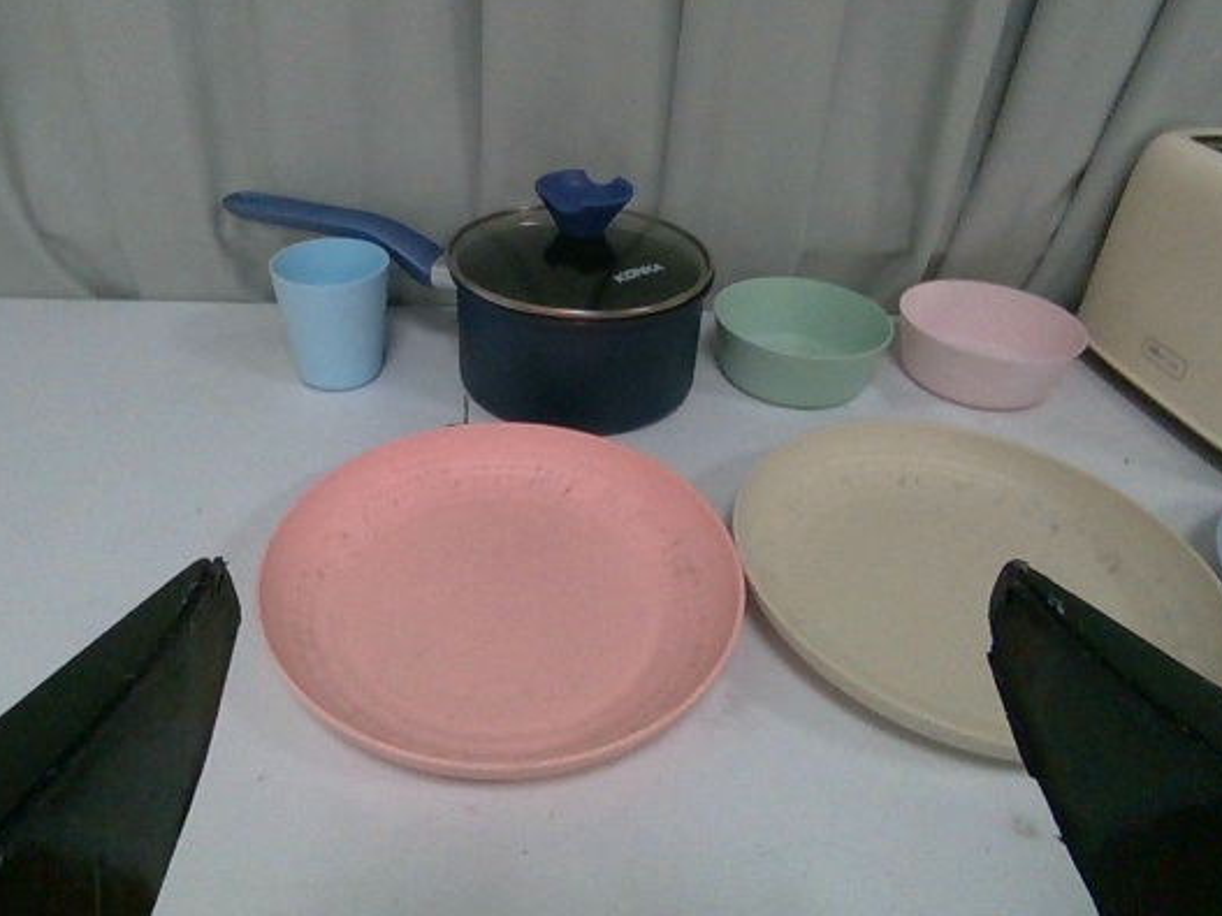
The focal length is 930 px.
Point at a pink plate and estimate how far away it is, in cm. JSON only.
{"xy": [497, 601], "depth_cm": 45.3}
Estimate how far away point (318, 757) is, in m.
0.380
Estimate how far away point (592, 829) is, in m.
0.354
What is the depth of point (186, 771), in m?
0.090
